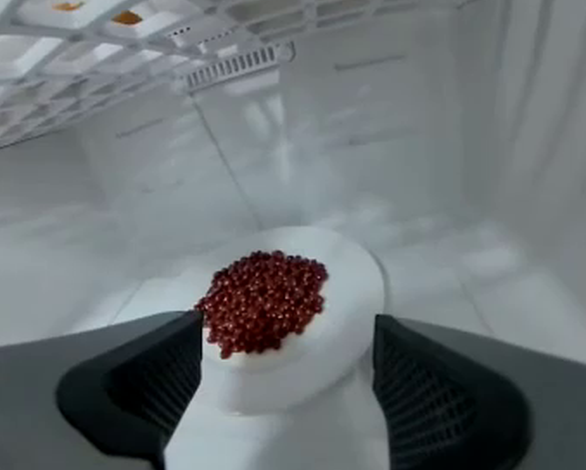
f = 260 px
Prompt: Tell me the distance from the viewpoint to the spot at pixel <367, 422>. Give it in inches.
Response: 4.1 in

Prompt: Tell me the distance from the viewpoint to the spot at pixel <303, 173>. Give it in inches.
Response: 8.5 in

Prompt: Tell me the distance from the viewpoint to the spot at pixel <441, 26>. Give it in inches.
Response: 5.5 in

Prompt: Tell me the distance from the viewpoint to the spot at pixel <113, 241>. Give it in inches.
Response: 9.9 in

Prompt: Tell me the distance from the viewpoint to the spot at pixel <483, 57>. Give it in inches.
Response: 4.8 in

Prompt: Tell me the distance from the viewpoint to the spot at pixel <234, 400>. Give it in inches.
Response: 5.0 in

